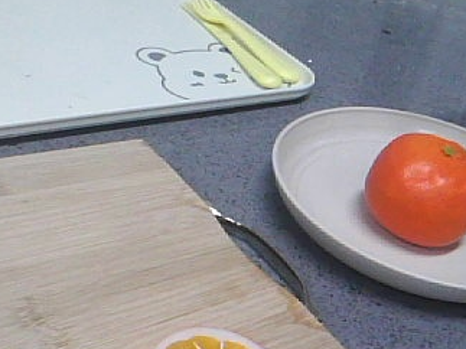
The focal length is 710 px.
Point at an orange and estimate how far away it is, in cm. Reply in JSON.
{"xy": [426, 191], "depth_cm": 40.3}
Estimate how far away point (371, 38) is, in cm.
72.8
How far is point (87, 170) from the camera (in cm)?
40.0
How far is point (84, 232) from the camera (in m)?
0.357
